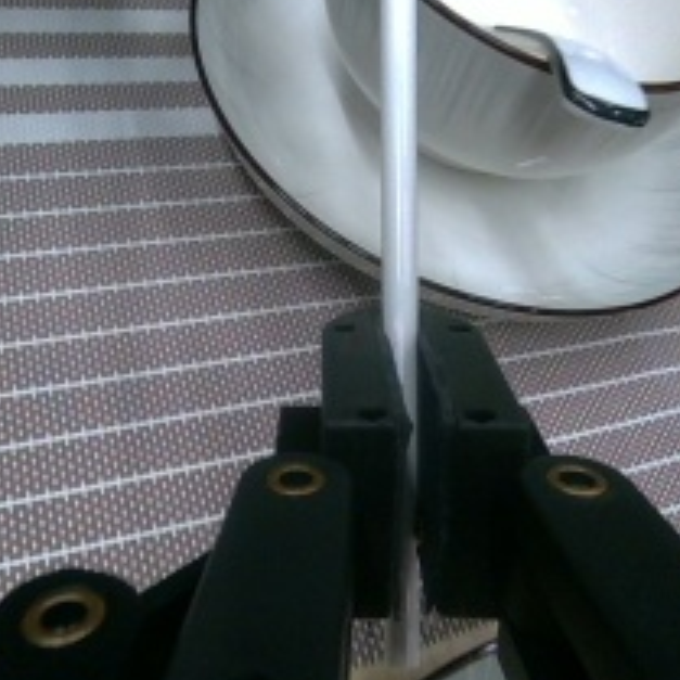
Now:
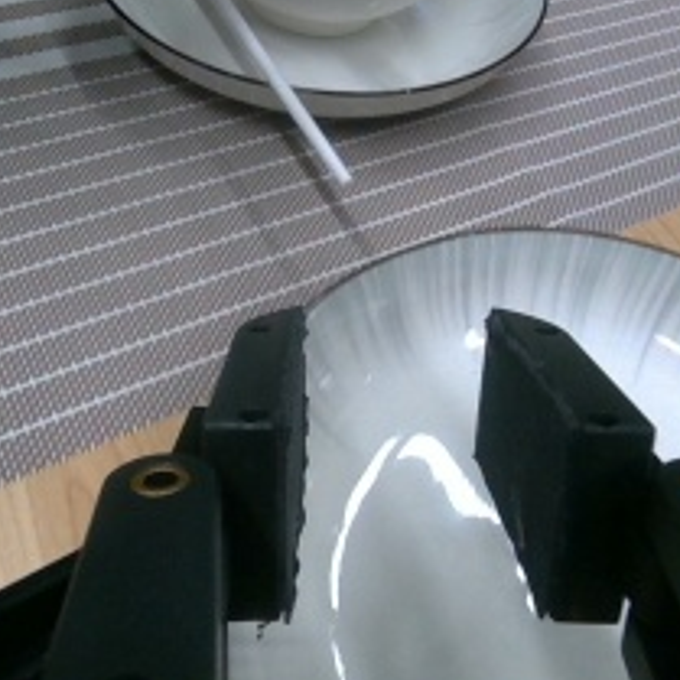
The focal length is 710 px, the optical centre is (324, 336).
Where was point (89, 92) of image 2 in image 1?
[151, 178]
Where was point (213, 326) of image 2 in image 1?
hidden
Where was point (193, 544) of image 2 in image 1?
on the gripper
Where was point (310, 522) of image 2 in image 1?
out of view
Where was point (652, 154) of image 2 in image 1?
out of view
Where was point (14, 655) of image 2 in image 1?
on the gripper
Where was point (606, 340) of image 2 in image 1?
out of view
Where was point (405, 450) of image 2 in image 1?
out of view
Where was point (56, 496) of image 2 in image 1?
out of view
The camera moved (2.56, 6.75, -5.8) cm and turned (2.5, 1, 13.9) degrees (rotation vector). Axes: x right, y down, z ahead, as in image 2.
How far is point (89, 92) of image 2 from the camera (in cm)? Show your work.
In image 1: (151, 178)
Lens distortion: small
Corrected for the turn = (151, 178) rotated by (-2.5, -1, -13.9) degrees = (110, 257)
Disparity in y = 257 - 92 = 165 px
Pixels from centre = 257 - 336 = -79 px
Depth = (focal length * move down - pixels from centre * move ahead) / disparity = (710 * 6.75 - (-79) * (-5.8)) / 165 = (4792.5 - 458.2) / 165 = 4334.3 / 165 = 26.3 cm
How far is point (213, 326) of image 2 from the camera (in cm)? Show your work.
In image 1: hidden, so can't triangulate
Depth by eye: about 20.6 cm
